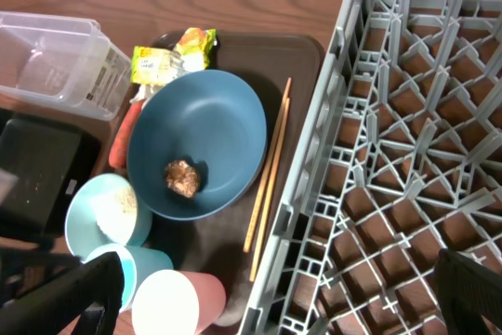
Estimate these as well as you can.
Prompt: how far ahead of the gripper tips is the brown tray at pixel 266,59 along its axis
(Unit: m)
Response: Roughly 0.398m

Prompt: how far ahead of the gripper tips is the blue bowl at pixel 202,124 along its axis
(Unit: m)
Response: Roughly 0.355m

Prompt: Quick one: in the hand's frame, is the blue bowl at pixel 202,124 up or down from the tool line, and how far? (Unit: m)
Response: 0.057m down

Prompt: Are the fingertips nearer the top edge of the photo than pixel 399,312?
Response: Yep

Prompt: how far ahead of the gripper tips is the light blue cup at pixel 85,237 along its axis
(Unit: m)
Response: Roughly 0.272m

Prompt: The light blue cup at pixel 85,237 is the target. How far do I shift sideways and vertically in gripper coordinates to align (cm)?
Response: 27.9cm left and 19.9cm down

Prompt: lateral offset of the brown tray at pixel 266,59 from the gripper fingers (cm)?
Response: 2.4cm left

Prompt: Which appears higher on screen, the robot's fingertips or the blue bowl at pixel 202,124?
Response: The blue bowl at pixel 202,124

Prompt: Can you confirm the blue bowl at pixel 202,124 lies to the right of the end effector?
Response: Nope

